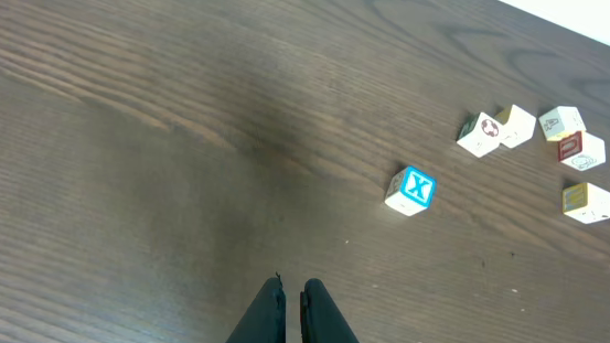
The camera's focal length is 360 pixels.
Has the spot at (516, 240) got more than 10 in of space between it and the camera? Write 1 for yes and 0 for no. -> 1
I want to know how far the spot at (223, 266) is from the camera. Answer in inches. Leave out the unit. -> 11.2
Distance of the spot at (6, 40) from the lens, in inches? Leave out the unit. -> 11.9
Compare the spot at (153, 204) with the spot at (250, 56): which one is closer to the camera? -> spot at (153, 204)
